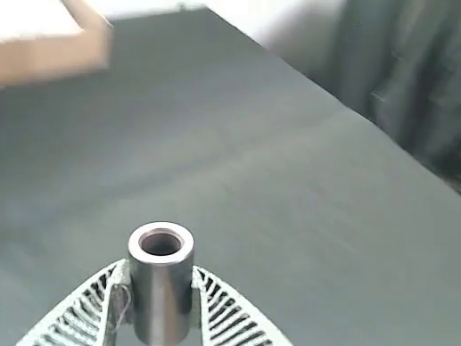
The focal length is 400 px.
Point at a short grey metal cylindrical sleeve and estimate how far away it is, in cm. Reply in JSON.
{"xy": [160, 295], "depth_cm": 11.7}
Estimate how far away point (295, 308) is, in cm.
29.8
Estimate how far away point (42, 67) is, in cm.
44.0
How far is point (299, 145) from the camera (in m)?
0.422
